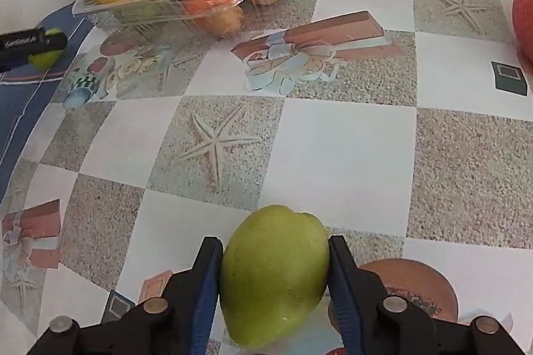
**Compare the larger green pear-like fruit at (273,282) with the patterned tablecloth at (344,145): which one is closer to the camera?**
the larger green pear-like fruit

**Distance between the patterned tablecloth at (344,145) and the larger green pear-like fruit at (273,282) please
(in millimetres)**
approx. 75 mm

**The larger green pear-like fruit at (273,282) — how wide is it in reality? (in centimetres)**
approx. 3.7 cm

